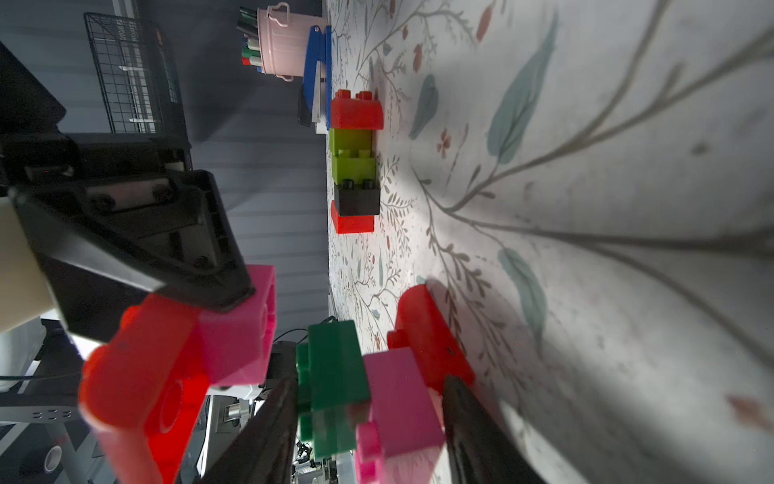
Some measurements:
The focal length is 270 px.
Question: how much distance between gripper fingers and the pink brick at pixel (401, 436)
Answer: ~0.016 meters

